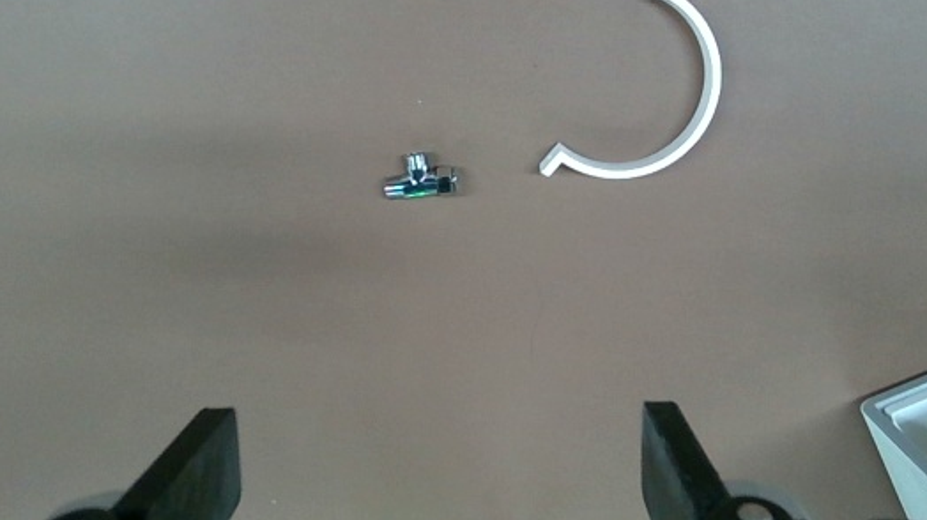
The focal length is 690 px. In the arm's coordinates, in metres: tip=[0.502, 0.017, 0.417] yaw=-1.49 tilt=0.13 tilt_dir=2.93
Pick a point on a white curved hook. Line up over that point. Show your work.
White curved hook: at (561, 154)
Going straight down, the gripper lands at: (492, 130)
Error right in the image: about 0.058 m
Error up in the image: about -0.019 m
Image right, in the arm's axes = (cos(yaw), sin(yaw)) = (cos(-1.49), sin(-1.49)) = (0.081, -0.997)
Image up, in the arm's axes = (-sin(yaw), cos(yaw)) = (0.997, 0.081)
Move = error right * image right + error up * image up = 0.058 * (0.081, -0.997) + (-0.019) * (0.997, 0.081) = (-0.014, -0.059) m
Target = tip + move = (0.502, 0.017) + (-0.014, -0.059) = (0.488, -0.042) m
Length of the move = sqrt((-0.014)^2 + (-0.059)^2) = 0.061 m
Lined up before the move (within 0.02 m)? 0.061 >= 0.02, so no
